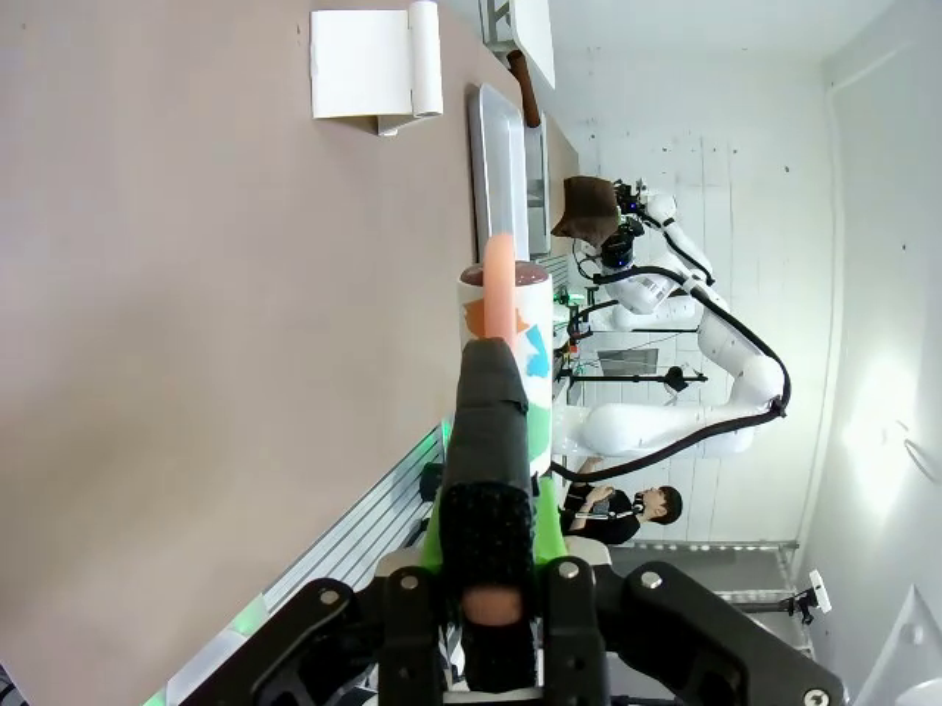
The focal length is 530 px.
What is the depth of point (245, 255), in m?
0.33
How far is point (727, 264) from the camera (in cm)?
355.2
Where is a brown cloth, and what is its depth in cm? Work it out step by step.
Position in the image: (590, 216)
Edge pixels: (566, 204), (619, 217)
Size in pixels = sqrt((619 - 566)**2 + (217 - 204)**2) = 55 px
Actual size ~ 11.4 cm
Distance from the camera = focal length * actual size / size in pixels = 530 * 11.4 / 55 = 109.9 cm
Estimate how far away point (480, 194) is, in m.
0.81
